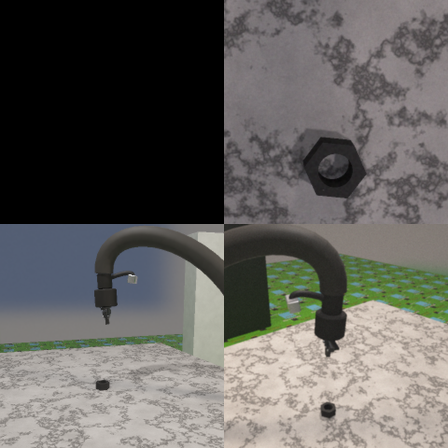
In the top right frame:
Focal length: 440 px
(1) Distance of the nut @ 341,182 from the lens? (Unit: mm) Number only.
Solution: 317
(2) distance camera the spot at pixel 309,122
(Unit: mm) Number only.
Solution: 321
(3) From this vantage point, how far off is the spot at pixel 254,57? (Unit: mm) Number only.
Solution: 311
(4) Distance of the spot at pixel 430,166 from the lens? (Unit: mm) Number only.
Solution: 336
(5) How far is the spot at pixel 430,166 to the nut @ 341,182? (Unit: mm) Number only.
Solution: 71
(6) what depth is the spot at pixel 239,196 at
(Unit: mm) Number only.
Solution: 324
